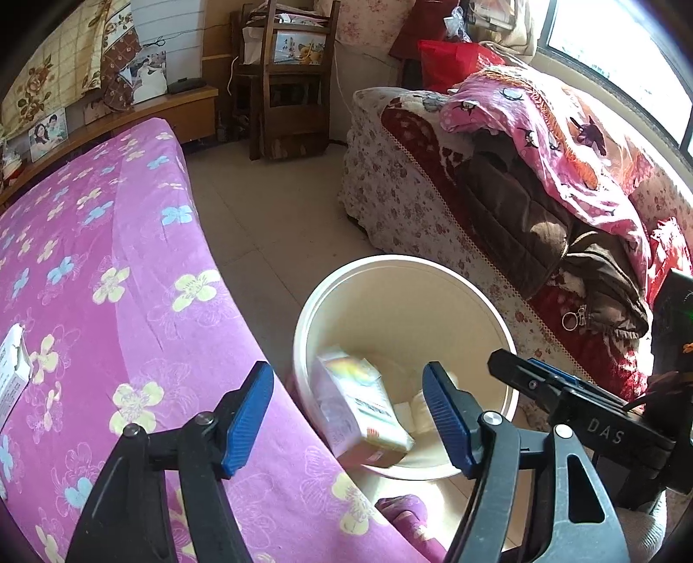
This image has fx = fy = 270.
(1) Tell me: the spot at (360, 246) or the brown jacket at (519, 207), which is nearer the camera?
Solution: the brown jacket at (519, 207)
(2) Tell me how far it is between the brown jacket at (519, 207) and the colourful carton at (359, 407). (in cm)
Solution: ~43.2 cm
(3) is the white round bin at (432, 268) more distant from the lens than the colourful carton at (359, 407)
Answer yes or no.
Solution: yes
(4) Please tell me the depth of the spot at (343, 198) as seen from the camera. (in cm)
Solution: ~89.7 cm
